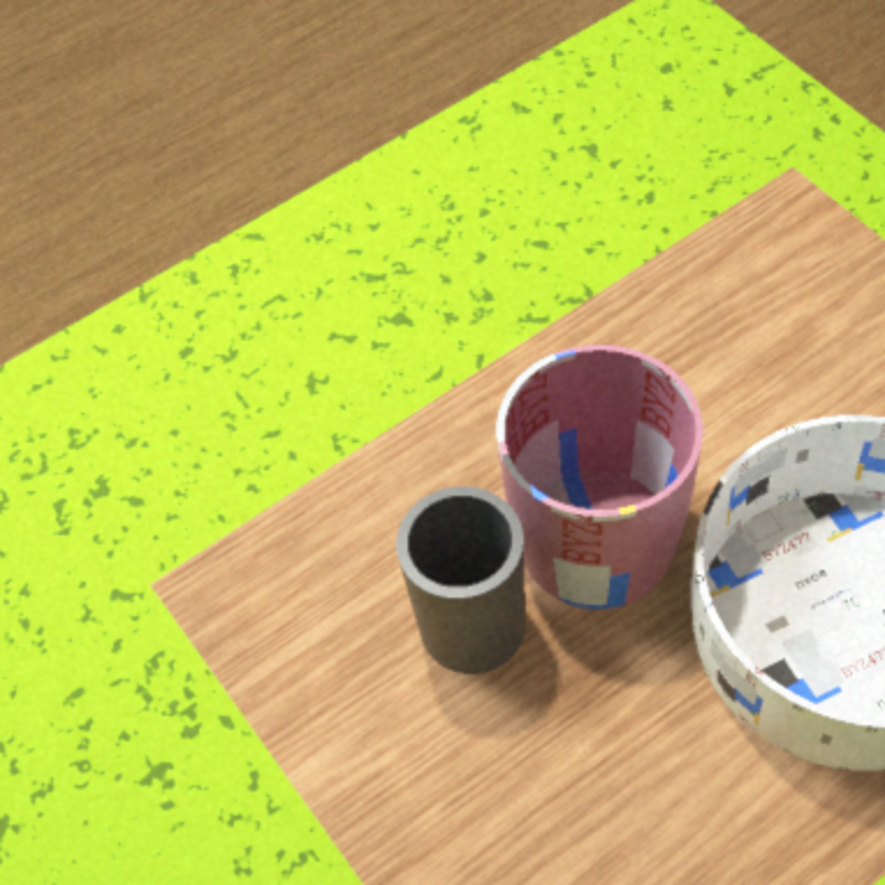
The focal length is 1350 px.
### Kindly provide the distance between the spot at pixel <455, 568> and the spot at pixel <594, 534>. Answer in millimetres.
91

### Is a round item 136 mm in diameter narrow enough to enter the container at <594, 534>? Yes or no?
No.

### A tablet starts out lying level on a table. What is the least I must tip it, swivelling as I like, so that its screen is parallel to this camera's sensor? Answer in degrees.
33

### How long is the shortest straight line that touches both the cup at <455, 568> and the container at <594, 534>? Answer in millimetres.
4

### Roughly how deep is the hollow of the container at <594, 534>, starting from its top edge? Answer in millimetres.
90

